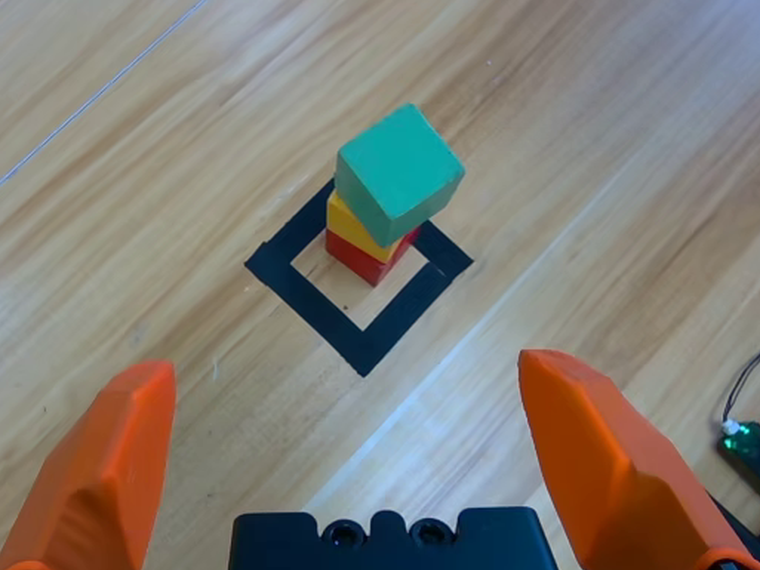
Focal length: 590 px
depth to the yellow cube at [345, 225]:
307 millimetres
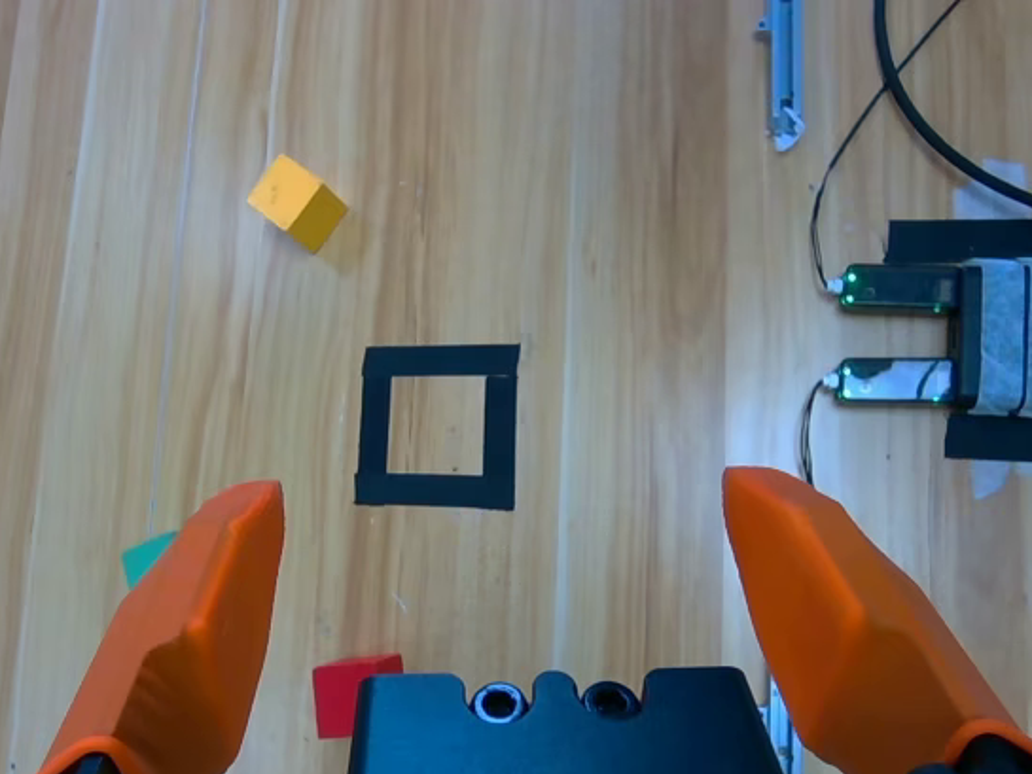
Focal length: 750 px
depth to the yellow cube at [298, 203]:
468 millimetres
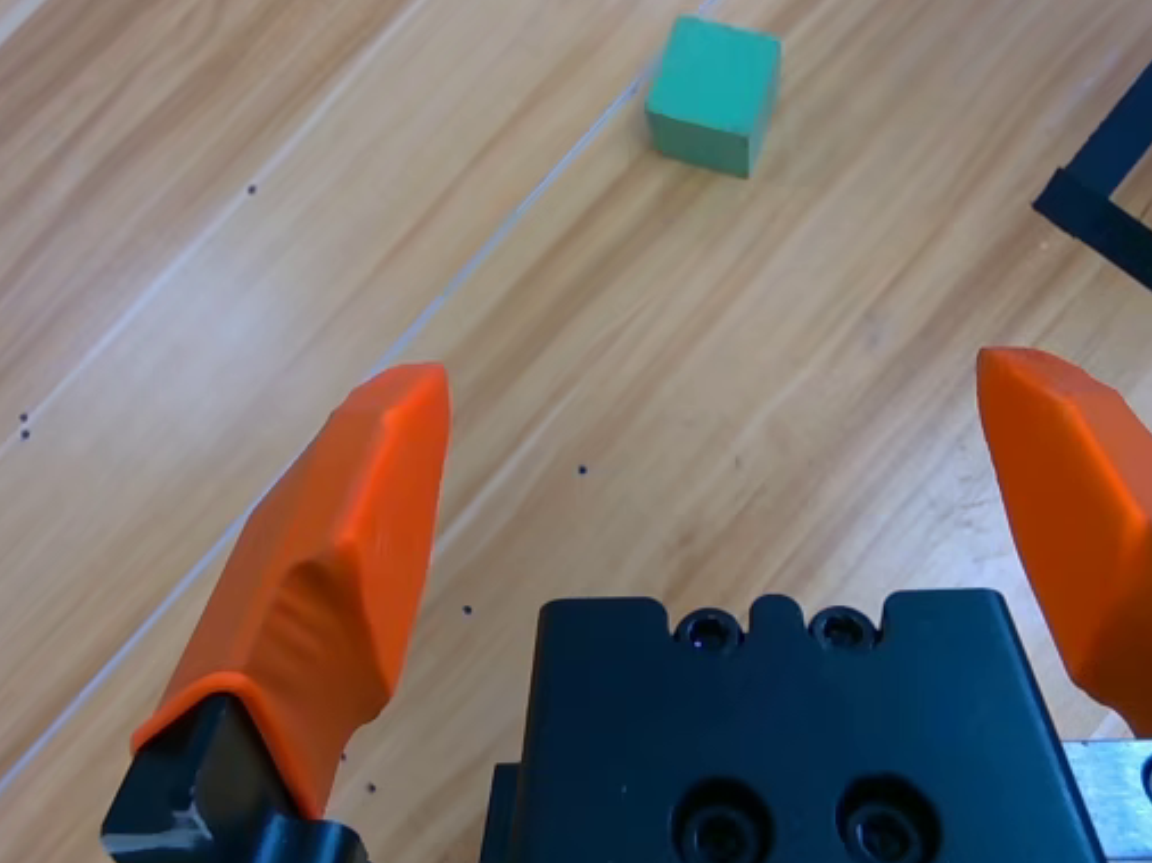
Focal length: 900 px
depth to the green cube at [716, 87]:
323 millimetres
